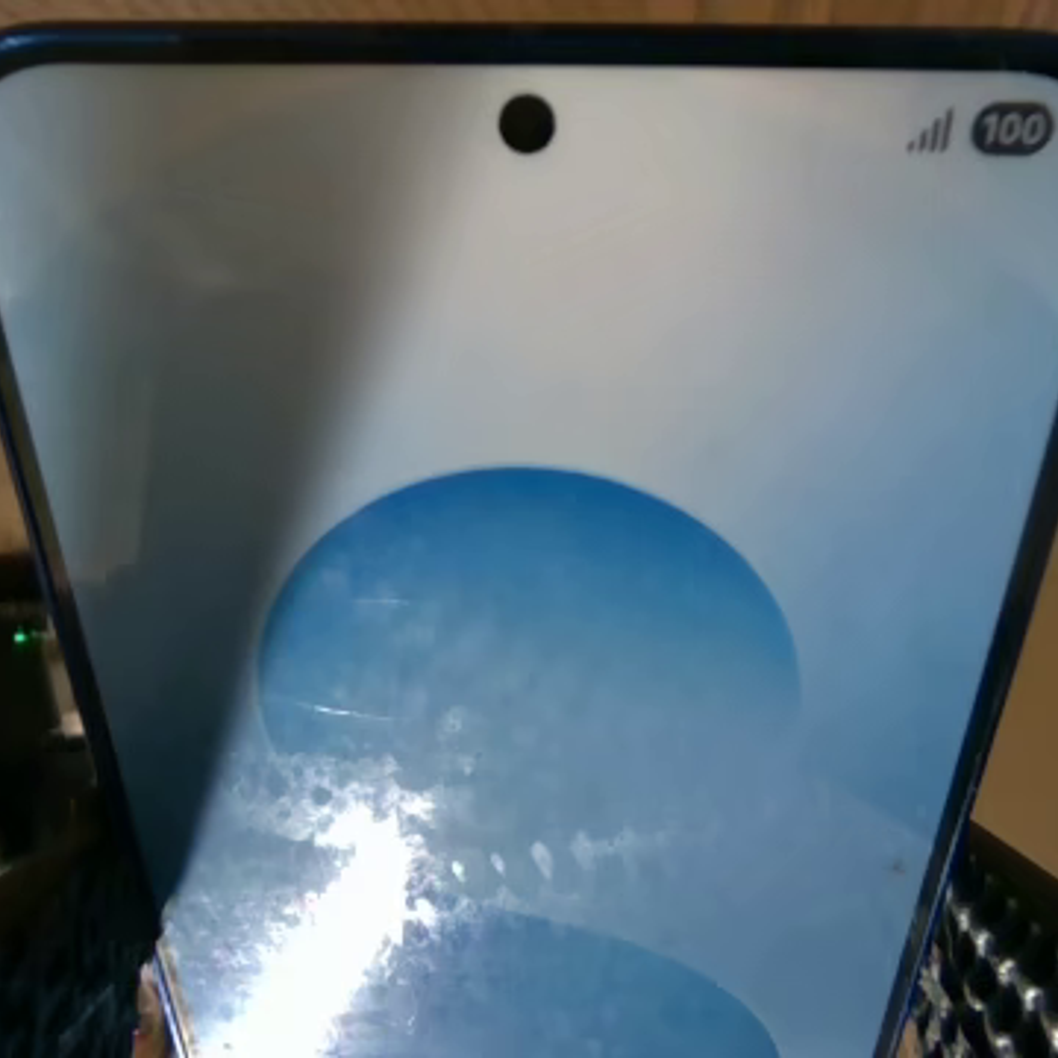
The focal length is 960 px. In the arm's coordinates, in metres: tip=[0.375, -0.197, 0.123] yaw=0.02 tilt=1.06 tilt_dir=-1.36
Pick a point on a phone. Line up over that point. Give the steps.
Phone: at (545, 348)
Spot straight below the gripper: (526, 868)
Gap right in the image ≈ 0.015 m
Gap up in the image ≈ 0.036 m
Image right, in the arm's axes = (cos(yaw), sin(yaw)) = (cos(0.02), sin(0.02)) = (1.000, 0.020)
Image up, in the arm's axes = (-sin(yaw), cos(yaw)) = (-0.020, 1.000)
Move = gap right * image right + gap up * image up = 0.015 * (1.000, 0.020) + 0.036 * (-0.020, 1.000) = (0.014, 0.036) m
Goal = tip + move = (0.375, -0.197) + (0.014, 0.036) = (0.389, -0.161) m
Distance to move = sqrt(0.014^2 + 0.036^2) = 0.039 m
Lined up before the move (within 0.02 m)? 0.039 >= 0.02, so no
